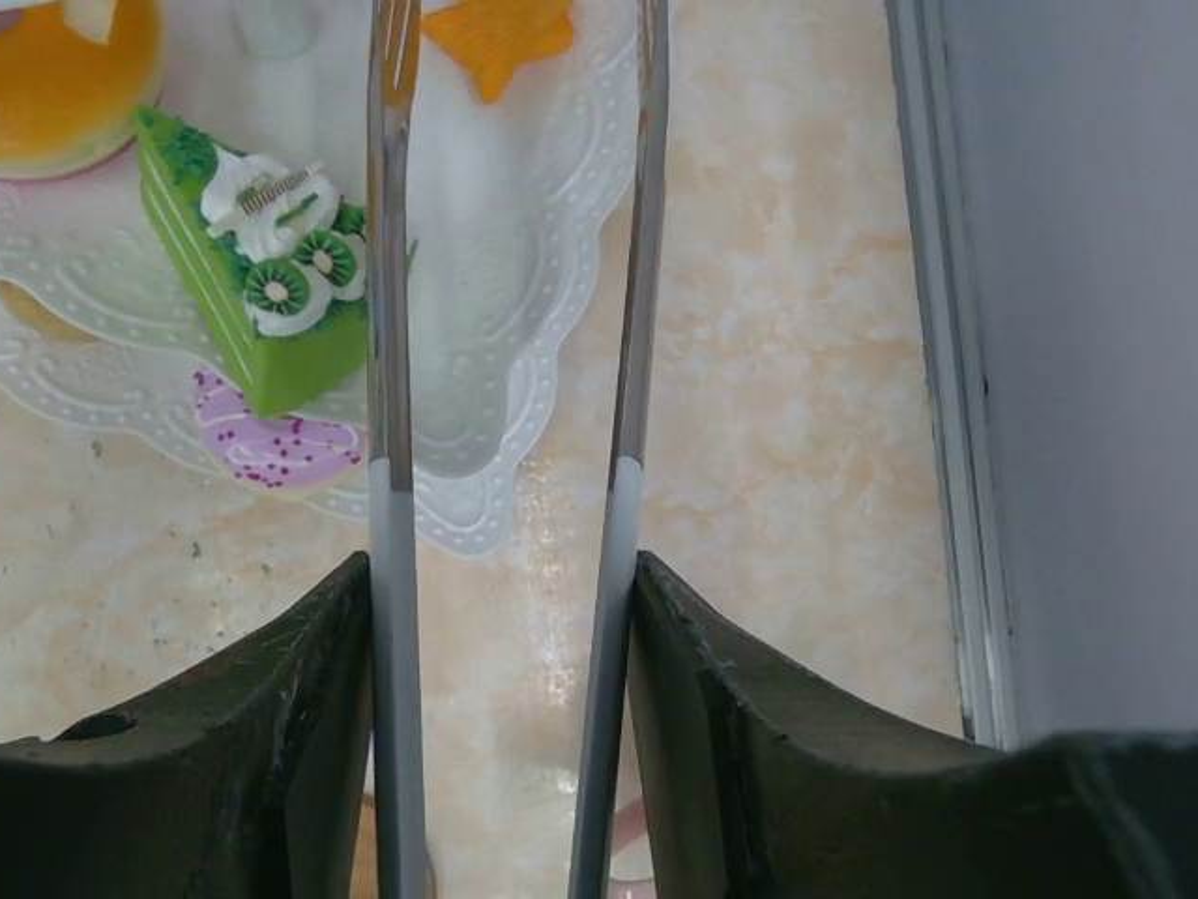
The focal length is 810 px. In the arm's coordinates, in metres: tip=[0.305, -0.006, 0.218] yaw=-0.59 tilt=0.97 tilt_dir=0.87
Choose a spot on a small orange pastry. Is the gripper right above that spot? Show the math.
Small orange pastry: at (0, 88)
Going straight down, the gripper lands at: (443, 546)
Error right in the image ≈ -0.106 m
Error up in the image ≈ 0.101 m
Image right, in the arm's axes = (cos(yaw), sin(yaw)) = (cos(-0.59), sin(-0.59)) = (0.831, -0.556)
Image up, in the arm's axes = (-sin(yaw), cos(yaw)) = (0.556, 0.831)
Move = error right · image right + error up · image up = -0.106 · (0.831, -0.556) + 0.101 · (0.556, 0.831) = (-0.032, 0.143) m
New position = tip + move = (0.305, -0.006) + (-0.032, 0.143) = (0.273, 0.137) m
Length of the move = √((-0.032)² + 0.143²) = 0.147 m
Lined up (within 0.02 m)? 0.147 ≥ 0.02, so no
